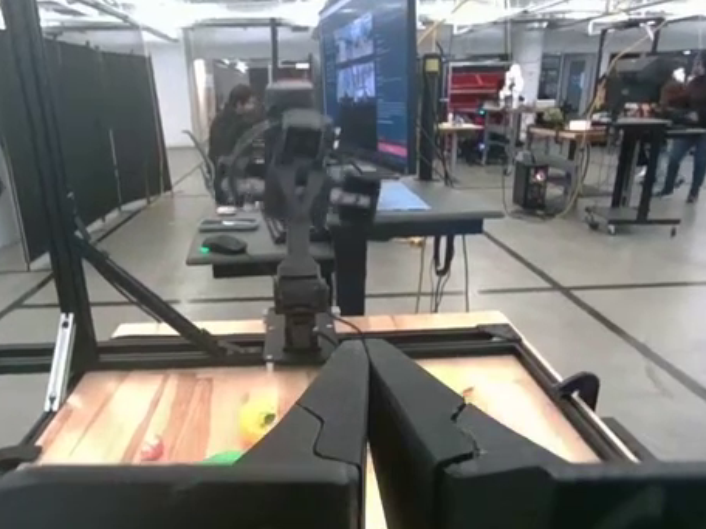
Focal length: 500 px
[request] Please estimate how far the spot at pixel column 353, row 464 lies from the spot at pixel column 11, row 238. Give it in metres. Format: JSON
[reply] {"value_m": 4.74}
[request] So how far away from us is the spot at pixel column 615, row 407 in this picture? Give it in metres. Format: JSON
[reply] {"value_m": 2.17}
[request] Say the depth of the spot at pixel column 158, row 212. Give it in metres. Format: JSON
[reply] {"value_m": 5.01}
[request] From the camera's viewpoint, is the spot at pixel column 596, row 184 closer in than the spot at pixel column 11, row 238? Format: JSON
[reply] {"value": false}
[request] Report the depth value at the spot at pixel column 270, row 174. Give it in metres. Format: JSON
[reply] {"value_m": 0.54}
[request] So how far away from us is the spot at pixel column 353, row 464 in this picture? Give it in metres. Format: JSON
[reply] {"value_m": 0.06}
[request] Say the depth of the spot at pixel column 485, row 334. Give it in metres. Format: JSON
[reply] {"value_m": 0.92}
